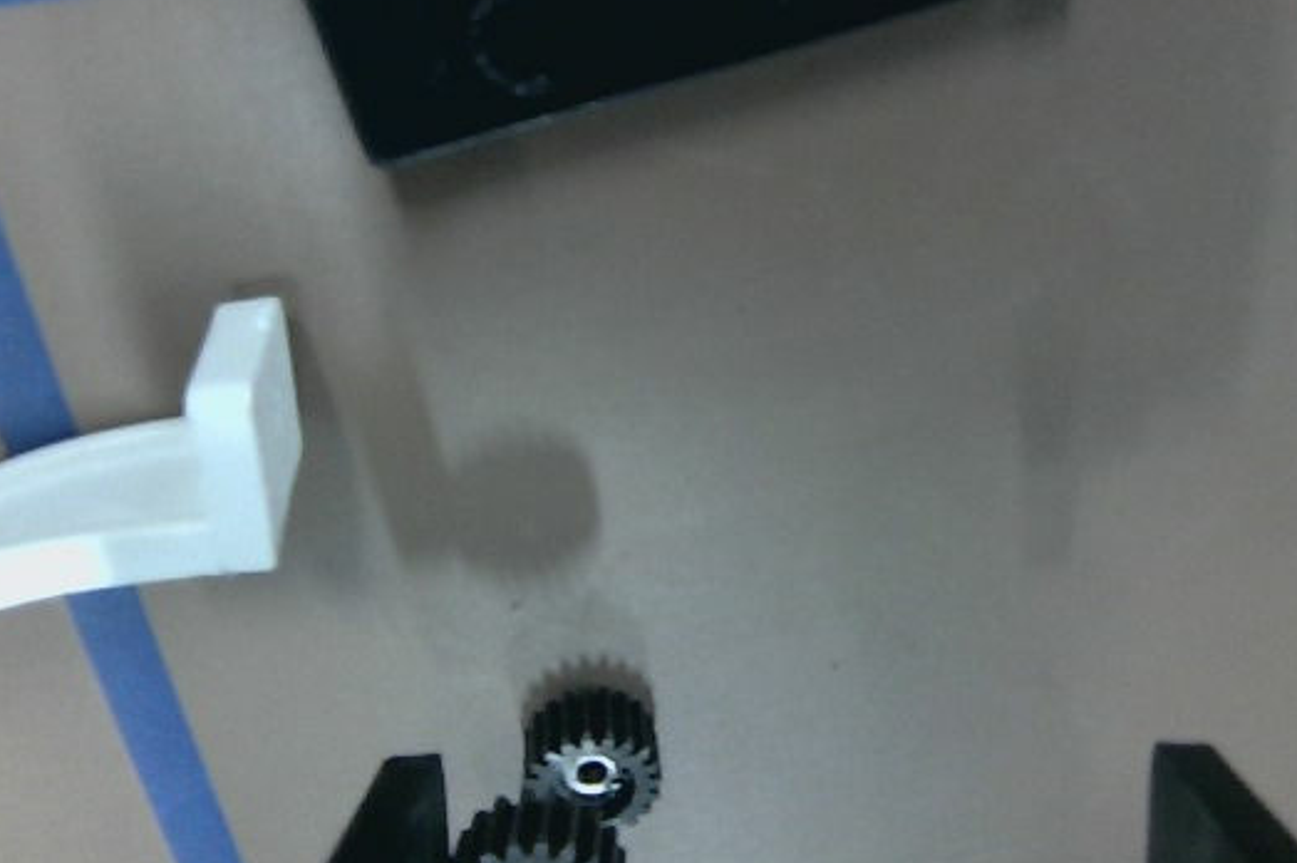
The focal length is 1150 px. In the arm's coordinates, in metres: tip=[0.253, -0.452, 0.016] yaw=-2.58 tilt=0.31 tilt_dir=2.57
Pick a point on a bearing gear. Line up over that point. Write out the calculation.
Bearing gear: pixel (561, 844)
Going straight down, the gripper lands at: (756, 656)
Offset right in the picture ~ -0.033 m
Offset up in the picture ~ -0.013 m
Picture right, in the arm's axes = (cos(yaw), sin(yaw)) = (cos(-2.58), sin(-2.58)) = (-0.846, -0.533)
Picture up, in the arm's axes = (-sin(yaw), cos(yaw)) = (0.533, -0.846)
Move = offset right * picture right + offset up * picture up = -0.033 * (-0.846, -0.533) + (-0.013) * (0.533, -0.846) = (0.021, 0.029) m
Goal = tip + move = (0.253, -0.452) + (0.021, 0.029) = (0.274, -0.423) m
Length of the move = sqrt(0.021**2 + 0.029**2) = 0.036 m
Lined up before moving (within 0.02 m)? 0.036 >= 0.02, so no
